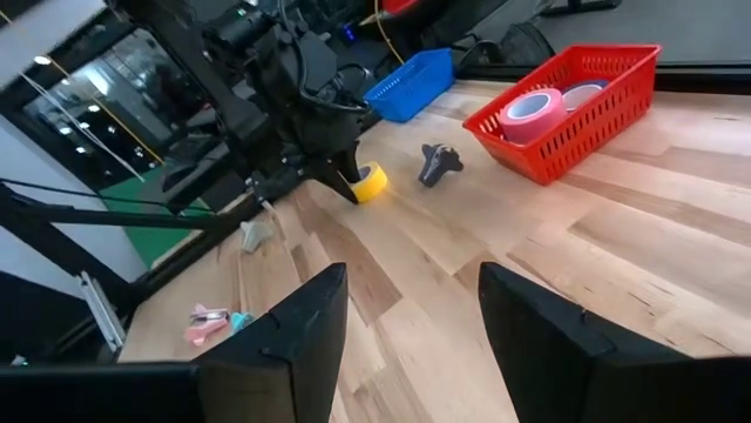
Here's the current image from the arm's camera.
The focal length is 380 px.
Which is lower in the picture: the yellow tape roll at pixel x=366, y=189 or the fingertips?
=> The fingertips.
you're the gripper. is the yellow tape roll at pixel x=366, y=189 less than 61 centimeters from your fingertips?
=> Yep.
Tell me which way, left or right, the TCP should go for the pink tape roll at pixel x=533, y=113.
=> Right.
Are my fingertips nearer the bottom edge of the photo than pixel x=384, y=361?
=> Nope.
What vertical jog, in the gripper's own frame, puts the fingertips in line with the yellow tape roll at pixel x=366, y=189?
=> 9.7 centimeters down.
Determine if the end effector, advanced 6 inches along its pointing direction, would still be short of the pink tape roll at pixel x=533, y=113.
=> Yep.
